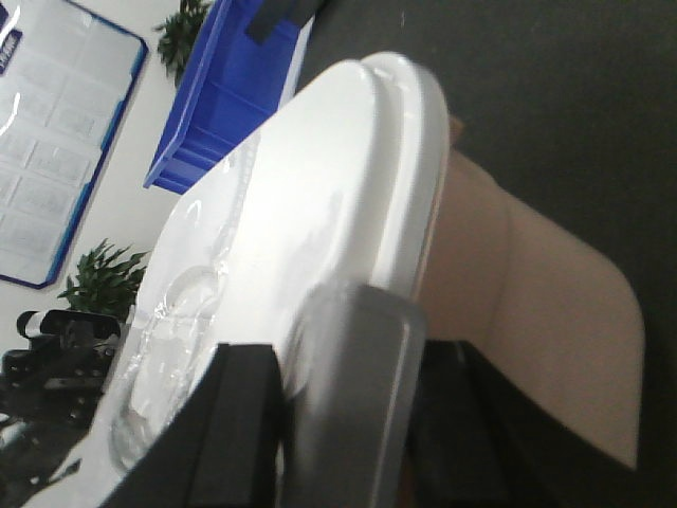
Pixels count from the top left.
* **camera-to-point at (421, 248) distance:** 0.111 meters.
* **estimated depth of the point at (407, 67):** 0.132 meters.
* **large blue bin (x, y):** (221, 95)
